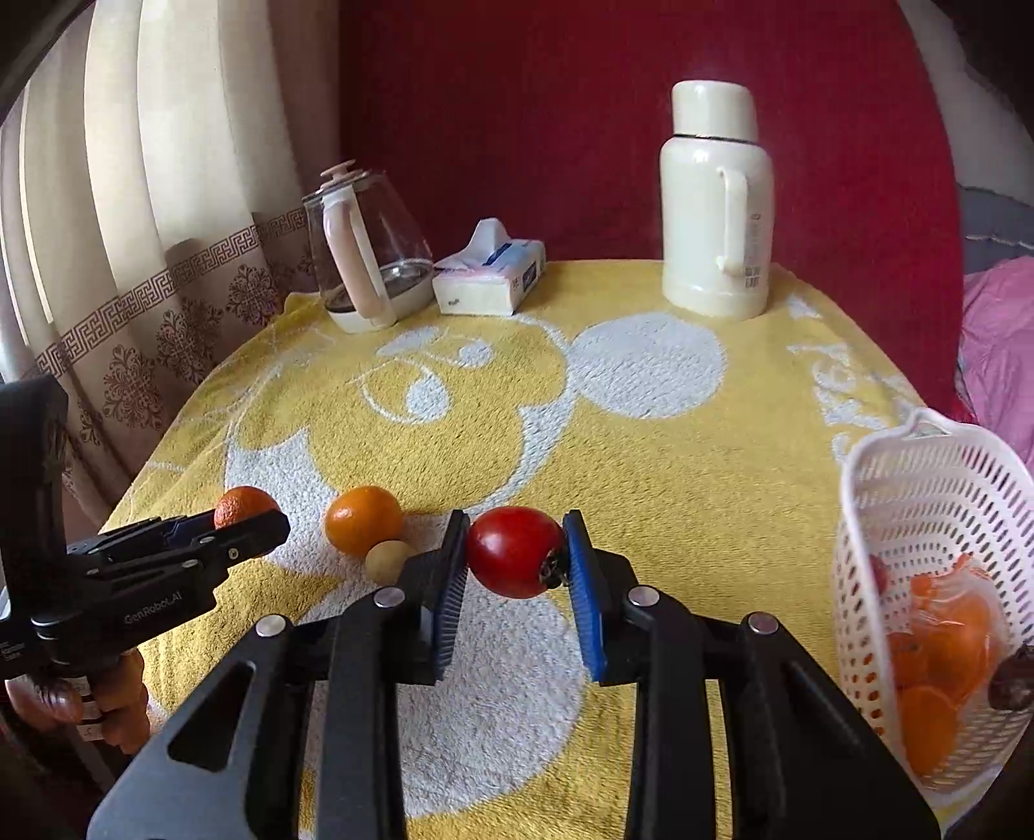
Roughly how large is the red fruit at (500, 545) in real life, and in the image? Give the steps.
Physical size ≈ 2.5 cm
Opposite edges: (467, 534), (549, 563)
Apparent size = √((549 − 467)² + (563 − 534)²) = 87 px
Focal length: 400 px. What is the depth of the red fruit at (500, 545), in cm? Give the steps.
Depth = focal length × physical size ÷ apparent size = 400 × 2.5 ÷ 87 = 11.5 cm
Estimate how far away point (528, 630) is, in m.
0.163
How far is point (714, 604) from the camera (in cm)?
15.3
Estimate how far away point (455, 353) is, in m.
0.350
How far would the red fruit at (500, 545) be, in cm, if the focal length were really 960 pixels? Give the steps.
Depth = focal length × physical size ÷ apparent size = 960 × 2.5 ÷ 87 = 27.6 cm
